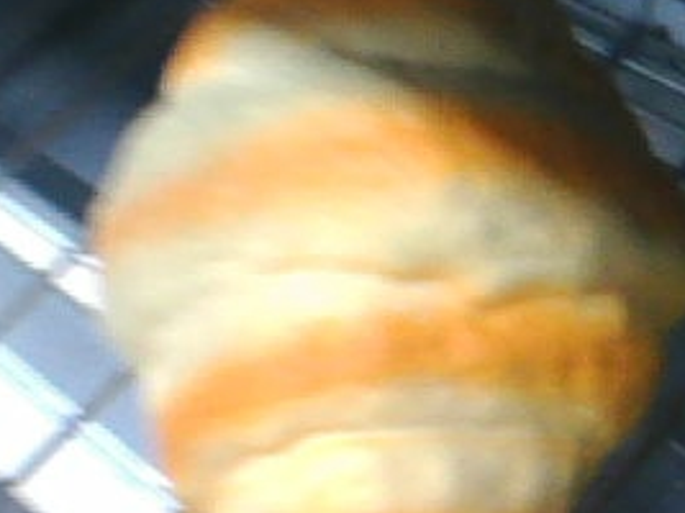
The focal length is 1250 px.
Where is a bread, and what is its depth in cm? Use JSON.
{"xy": [396, 242], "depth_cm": 15.9}
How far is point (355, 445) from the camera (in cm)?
15.9
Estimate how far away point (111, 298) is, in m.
0.187
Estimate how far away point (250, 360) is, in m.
0.167
